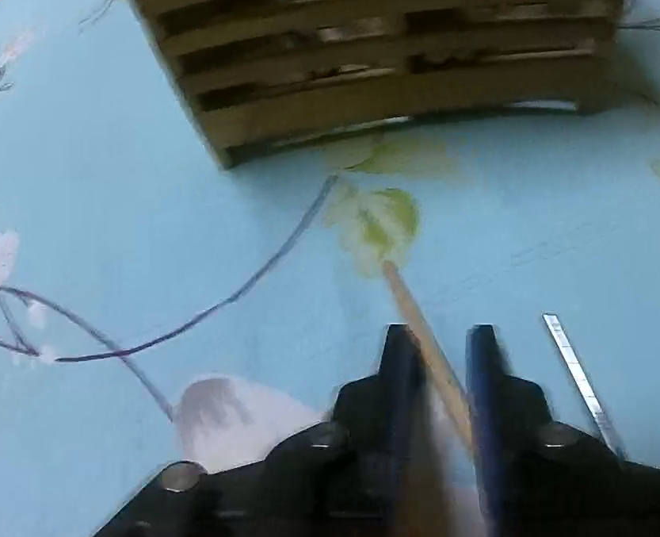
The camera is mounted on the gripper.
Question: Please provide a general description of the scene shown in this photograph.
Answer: A black two-fingered gripper reaches over a light blue surface decorated with a pattern of leaves, stems and pale flower-like shapes. A thin wooden stick lies between the gripper's fingers, and a slender silver stick lies to the right. A brown slatted wooden object is partly visible at the top of the view.

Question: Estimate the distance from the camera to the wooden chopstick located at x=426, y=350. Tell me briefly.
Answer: 14.8 cm from the camera.

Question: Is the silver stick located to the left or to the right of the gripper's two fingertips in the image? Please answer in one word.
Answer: Right

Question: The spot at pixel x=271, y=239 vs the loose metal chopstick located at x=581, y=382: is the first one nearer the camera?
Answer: No.

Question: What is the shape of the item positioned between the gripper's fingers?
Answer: It is long, thin and straight.

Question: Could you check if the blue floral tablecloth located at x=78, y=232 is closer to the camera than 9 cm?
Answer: No.

